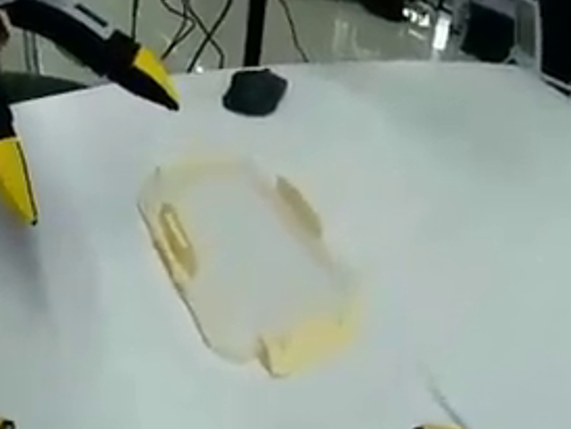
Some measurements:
Does the spot at pixel (17, 173) appear closer to the camera than the spot at pixel (138, 213) in this picture? Reply YES or NO.
YES.

Say how far the spot at pixel (349, 121) is from the white round worktop located at (536, 288).
Estimated: 280 mm.

closer to camera: the spot at pixel (349, 121) or the white round worktop located at (536, 288)?
Should be the white round worktop located at (536, 288).

which one closer to camera, the spot at pixel (121, 411) or the spot at pixel (559, 288)?
That's the spot at pixel (121, 411).

Could you estimate how far the spot at pixel (251, 71) is from the camera?
Looks like 492 mm.

What's the depth to the spot at pixel (549, 65)?
I'd say 1759 mm.

Give me the direct distance from the spot at pixel (138, 213) to the spot at pixel (17, 173).
~133 mm

